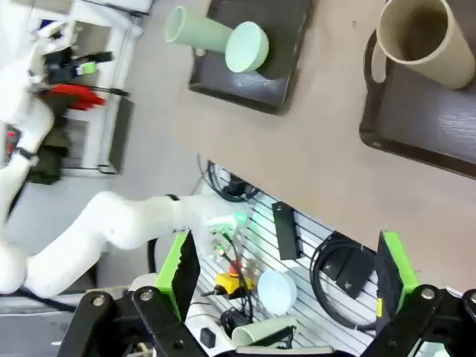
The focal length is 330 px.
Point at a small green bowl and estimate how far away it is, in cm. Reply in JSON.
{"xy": [246, 50], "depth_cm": 68.3}
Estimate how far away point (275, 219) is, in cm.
83.9
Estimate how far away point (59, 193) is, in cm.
352.3
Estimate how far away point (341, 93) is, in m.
0.571
